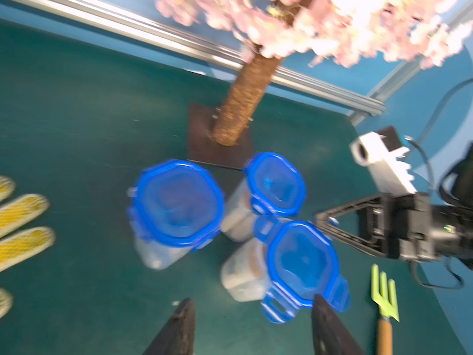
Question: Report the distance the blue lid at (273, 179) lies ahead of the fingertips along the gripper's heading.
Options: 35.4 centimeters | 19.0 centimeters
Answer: 19.0 centimeters

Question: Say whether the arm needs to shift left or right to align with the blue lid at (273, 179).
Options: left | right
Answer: right

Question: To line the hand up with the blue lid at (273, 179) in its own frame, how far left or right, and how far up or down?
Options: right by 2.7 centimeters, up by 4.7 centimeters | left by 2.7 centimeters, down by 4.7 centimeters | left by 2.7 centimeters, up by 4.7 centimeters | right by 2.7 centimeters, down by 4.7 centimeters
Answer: right by 2.7 centimeters, down by 4.7 centimeters

